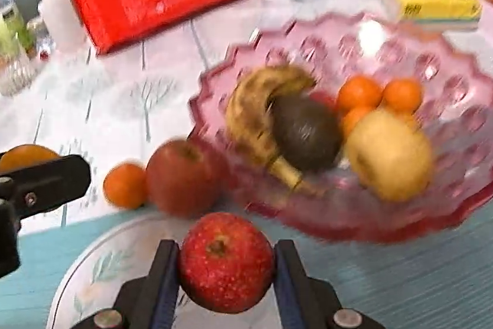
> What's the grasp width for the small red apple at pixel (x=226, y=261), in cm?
Looks like 3.1 cm.
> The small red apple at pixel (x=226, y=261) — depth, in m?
It's roughly 0.103 m from the lens.
